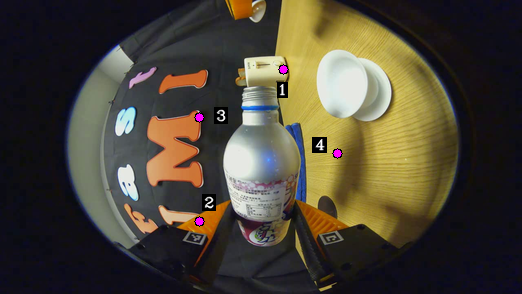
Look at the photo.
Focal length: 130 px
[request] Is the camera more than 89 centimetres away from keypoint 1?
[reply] No
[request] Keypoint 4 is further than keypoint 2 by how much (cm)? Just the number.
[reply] 12.3
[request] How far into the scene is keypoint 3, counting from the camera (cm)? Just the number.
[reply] 51.4
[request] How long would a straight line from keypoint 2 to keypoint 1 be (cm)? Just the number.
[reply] 48.7
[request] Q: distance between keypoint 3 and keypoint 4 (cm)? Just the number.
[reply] 53.7
